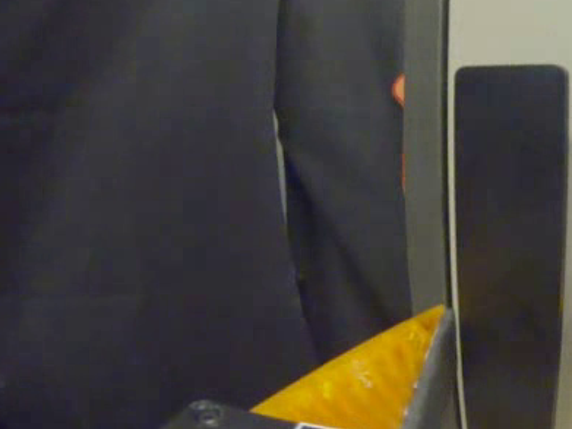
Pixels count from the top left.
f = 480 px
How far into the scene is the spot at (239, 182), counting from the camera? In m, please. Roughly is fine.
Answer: 0.91 m
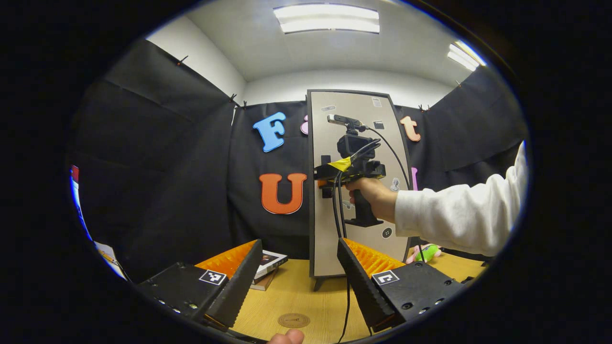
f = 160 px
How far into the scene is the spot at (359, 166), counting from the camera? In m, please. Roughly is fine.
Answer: 0.32 m
